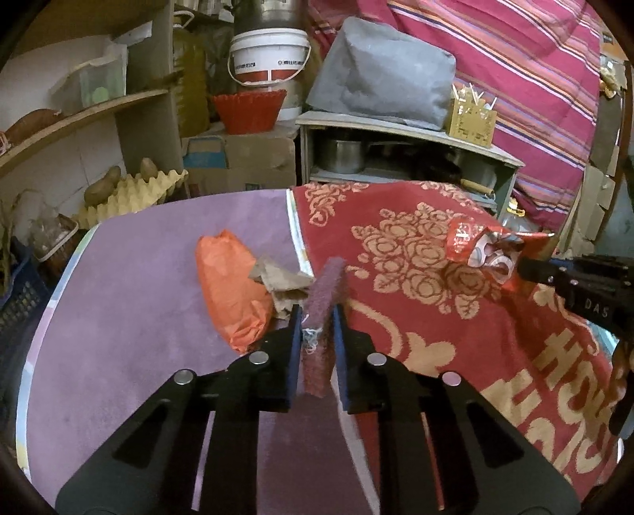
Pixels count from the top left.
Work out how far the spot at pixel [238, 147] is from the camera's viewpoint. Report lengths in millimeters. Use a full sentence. Looking through the camera, the spot at pixel [238, 147] is about 589 millimetres away.
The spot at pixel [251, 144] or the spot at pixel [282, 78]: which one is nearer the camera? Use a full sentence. Comparing how far the spot at pixel [251, 144] and the spot at pixel [282, 78] are from the camera, the nearer is the spot at pixel [251, 144].
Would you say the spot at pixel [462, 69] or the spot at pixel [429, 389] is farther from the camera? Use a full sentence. Of the pair the spot at pixel [462, 69] and the spot at pixel [429, 389], the one farther out is the spot at pixel [462, 69].
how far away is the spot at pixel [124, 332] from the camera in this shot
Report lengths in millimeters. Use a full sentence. The camera sees the spot at pixel [124, 332] at a depth of 167 millimetres.
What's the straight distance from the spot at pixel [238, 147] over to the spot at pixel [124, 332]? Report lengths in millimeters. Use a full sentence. The estimated distance from the spot at pixel [124, 332] to the spot at pixel [238, 147] is 551 millimetres.
